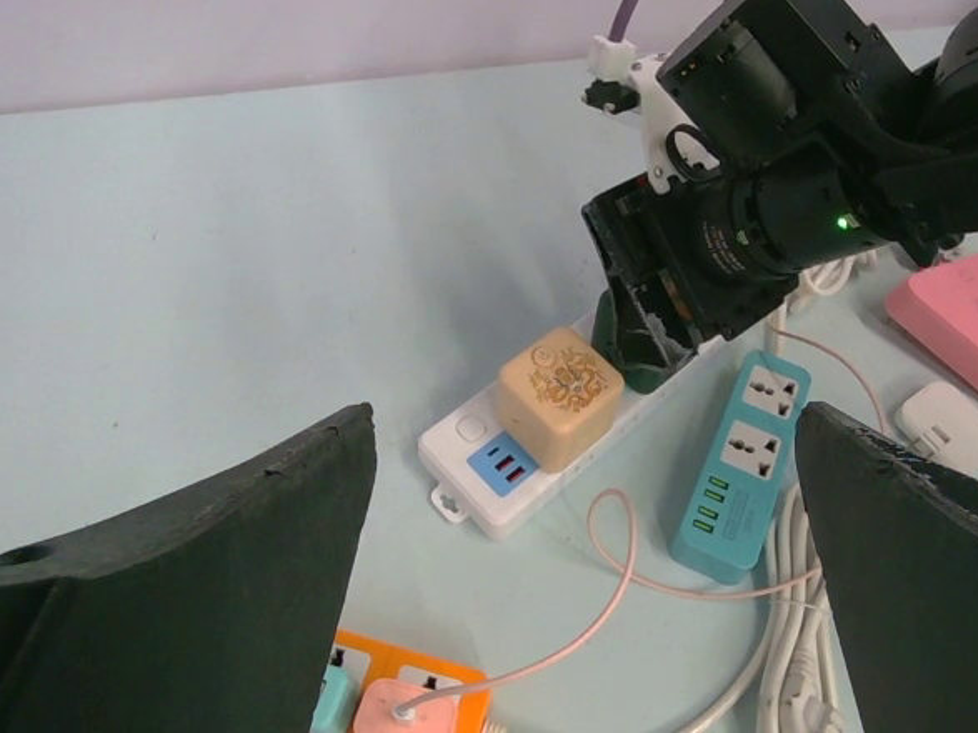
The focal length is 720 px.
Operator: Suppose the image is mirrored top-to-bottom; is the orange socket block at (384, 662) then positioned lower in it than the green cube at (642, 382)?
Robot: no
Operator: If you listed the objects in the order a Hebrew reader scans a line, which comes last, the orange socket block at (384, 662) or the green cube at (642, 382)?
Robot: the orange socket block
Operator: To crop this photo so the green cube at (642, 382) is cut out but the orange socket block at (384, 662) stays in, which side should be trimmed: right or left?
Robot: right
